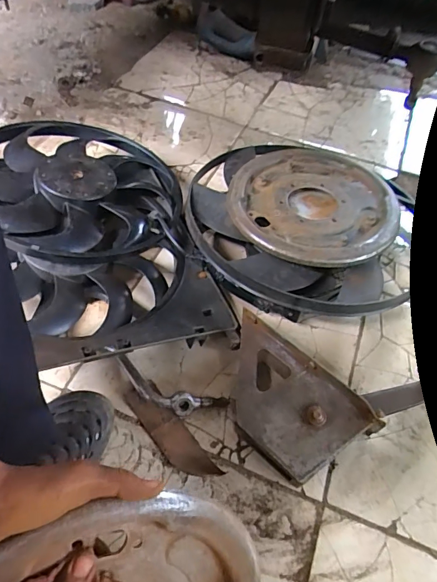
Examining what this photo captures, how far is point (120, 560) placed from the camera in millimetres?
344

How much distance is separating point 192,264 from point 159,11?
3.097 feet

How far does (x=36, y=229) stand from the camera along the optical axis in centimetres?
65.6

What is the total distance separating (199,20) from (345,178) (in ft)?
2.261

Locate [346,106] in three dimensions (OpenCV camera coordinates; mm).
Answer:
(316, -456, 1035)

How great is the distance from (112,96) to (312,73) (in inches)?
20.80

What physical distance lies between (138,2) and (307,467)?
4.391 feet

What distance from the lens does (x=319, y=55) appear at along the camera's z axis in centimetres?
112.3

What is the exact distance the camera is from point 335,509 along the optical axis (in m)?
0.545

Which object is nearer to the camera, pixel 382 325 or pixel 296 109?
pixel 382 325

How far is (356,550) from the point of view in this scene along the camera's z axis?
518 mm

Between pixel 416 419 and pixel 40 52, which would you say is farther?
pixel 40 52

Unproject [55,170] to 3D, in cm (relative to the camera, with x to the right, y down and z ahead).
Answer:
(-27.8, -20.7, 71.4)

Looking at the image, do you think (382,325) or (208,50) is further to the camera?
(208,50)

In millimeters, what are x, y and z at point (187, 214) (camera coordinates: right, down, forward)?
(-54, -130, 712)

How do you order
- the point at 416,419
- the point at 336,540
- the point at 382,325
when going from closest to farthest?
the point at 336,540, the point at 416,419, the point at 382,325

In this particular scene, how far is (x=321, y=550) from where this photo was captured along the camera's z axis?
0.518 m

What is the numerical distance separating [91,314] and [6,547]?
1.438 feet

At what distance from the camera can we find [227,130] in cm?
98.7

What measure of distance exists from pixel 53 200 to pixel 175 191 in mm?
232

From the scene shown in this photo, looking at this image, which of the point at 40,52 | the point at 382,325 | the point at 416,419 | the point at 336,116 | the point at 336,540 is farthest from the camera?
the point at 40,52

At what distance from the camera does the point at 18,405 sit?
0.442 metres

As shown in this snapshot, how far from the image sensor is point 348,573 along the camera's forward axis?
1.654 feet
